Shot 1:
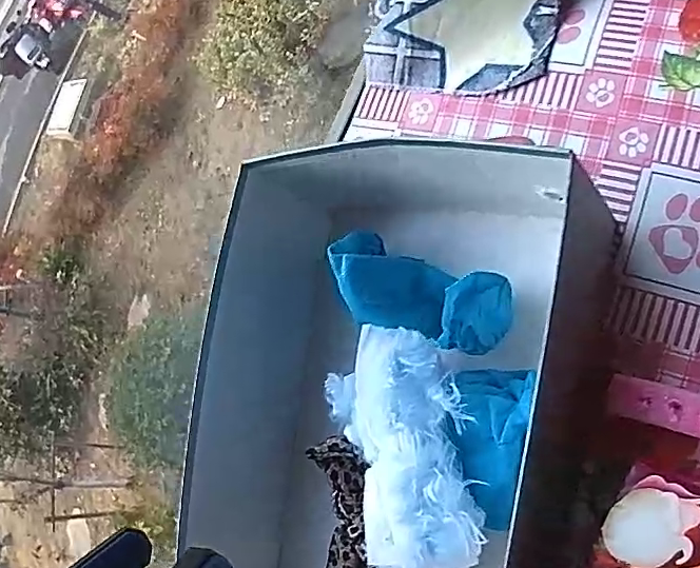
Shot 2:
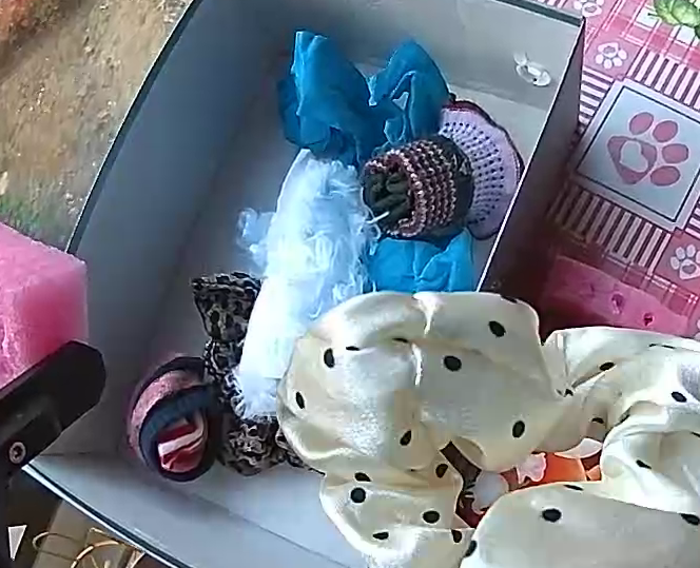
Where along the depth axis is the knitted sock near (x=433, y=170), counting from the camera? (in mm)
287
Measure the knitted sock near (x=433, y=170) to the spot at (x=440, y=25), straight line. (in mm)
89
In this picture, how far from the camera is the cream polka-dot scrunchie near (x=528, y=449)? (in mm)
95
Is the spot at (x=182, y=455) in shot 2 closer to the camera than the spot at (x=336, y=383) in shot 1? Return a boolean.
true
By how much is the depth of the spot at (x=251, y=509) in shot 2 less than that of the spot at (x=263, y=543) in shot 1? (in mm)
72
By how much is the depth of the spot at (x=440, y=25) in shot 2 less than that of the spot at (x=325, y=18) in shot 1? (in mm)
766
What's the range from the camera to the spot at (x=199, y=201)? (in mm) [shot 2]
395
